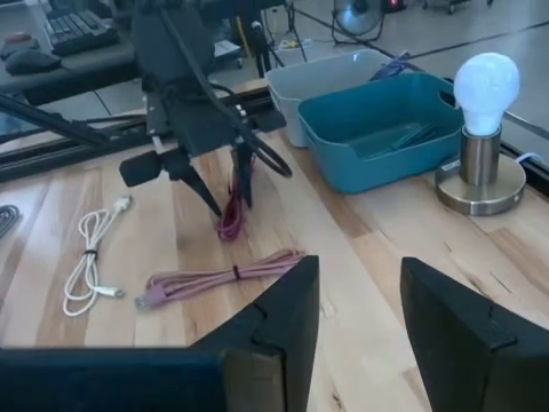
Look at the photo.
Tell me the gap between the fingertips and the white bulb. 298 mm
